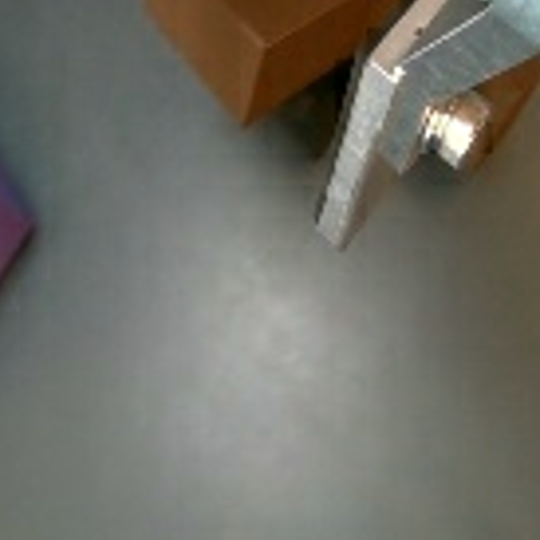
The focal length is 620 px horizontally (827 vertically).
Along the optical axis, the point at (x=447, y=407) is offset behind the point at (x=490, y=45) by 16.6 cm.
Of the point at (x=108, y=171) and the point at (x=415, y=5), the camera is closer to the point at (x=415, y=5).
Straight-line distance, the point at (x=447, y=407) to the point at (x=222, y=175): 12.5 cm.
